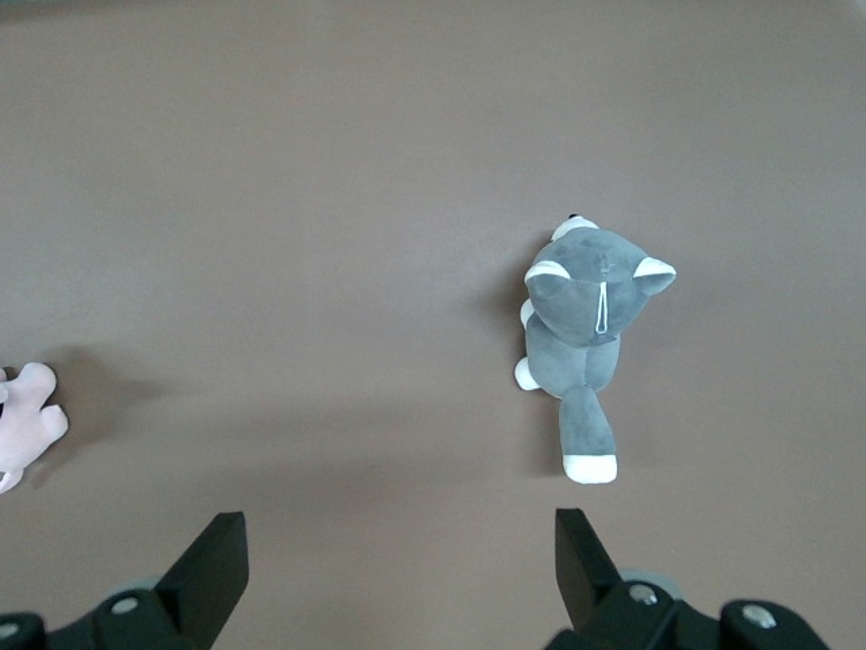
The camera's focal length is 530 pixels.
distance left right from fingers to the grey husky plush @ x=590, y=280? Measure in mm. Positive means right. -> 155
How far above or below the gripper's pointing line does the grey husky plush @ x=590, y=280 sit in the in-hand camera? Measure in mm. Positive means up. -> 65
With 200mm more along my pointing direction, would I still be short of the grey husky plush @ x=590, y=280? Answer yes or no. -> yes
